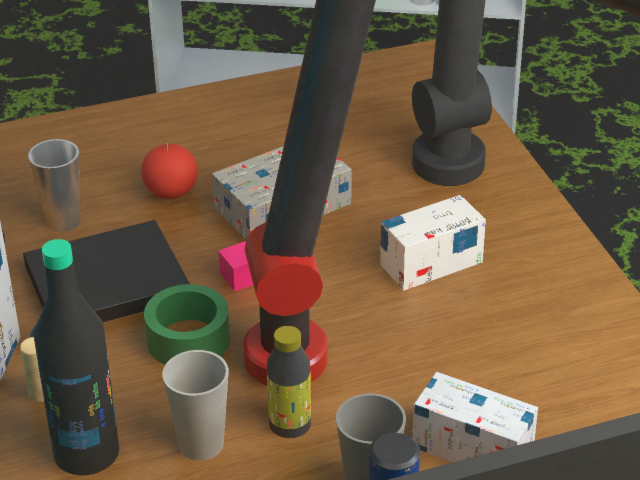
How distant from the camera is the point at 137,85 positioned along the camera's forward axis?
12.657 feet

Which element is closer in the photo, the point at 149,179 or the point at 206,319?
the point at 206,319

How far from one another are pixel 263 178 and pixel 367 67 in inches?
16.13

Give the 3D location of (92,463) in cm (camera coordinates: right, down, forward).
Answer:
(-25.7, 25.3, 175.5)

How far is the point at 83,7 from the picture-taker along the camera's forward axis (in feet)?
13.66

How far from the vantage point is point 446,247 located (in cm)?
200.5

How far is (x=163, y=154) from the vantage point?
84.01 inches

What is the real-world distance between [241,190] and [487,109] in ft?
1.18

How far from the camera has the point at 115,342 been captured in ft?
6.36

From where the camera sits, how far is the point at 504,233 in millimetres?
2105

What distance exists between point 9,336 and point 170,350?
201 mm

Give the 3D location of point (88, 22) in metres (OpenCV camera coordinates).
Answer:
(-0.612, -0.575, 4.101)

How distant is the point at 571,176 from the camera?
139.39 inches

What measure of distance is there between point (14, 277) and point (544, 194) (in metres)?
0.74

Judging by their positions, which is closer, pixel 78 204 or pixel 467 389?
pixel 467 389

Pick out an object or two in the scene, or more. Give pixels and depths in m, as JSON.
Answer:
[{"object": "cup", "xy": [57, 182], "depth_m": 2.056}]

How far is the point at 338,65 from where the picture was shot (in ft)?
5.33
